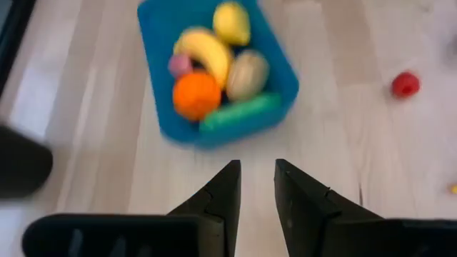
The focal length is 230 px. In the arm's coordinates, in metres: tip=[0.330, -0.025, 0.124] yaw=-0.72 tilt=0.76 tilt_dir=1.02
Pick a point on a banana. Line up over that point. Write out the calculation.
Banana: pixel (203, 49)
Where the gripper would land: (262, 201)
Error right in the image: about -0.055 m
Error up in the image: about 0.159 m
Image right, in the arm's axes = (cos(yaw), sin(yaw)) = (cos(-0.72), sin(-0.72)) = (0.752, -0.659)
Image up, in the arm's axes = (-sin(yaw), cos(yaw)) = (0.659, 0.752)
Move = error right * image right + error up * image up = -0.055 * (0.752, -0.659) + 0.159 * (0.659, 0.752) = (0.063, 0.156) m
Target = tip + move = (0.330, -0.025) + (0.063, 0.156) = (0.393, 0.131) m
Length of the move = sqrt(0.063^2 + 0.156^2) = 0.168 m
Lined up to begin with (within 0.02 m)? 0.168 >= 0.02, so no
